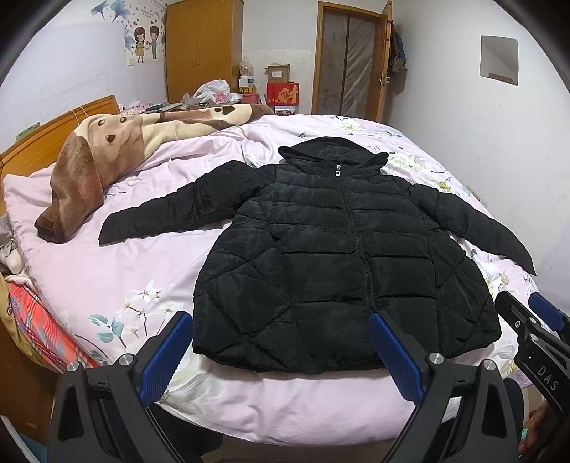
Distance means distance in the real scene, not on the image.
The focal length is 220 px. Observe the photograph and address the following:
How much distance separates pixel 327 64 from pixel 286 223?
300.9 centimetres

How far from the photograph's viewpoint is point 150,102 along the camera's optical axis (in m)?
1.554

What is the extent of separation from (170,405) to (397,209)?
55.3 centimetres

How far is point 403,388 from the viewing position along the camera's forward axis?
65 millimetres

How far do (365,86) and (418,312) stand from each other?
3.314 meters

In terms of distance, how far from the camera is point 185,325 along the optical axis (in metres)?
0.099

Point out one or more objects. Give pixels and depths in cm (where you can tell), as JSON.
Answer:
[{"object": "black quilted hooded jacket", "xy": [338, 250], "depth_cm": 34.8}, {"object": "wooden headboard", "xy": [54, 128]}, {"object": "pink floral cover", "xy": [118, 271], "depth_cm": 34.2}]

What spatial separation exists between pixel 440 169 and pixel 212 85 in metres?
1.966

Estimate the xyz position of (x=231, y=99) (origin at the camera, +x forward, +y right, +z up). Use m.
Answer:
(1.725, -0.500, 1.441)

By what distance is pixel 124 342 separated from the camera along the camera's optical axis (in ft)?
0.721

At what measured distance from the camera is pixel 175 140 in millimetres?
760

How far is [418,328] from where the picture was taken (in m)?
0.242

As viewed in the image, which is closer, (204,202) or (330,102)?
(204,202)

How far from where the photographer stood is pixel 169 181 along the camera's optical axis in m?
0.599

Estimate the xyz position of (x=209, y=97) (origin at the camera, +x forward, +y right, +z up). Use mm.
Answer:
(1582, -675, 1392)

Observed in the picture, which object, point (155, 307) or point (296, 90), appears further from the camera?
point (296, 90)

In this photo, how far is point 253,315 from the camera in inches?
10.45
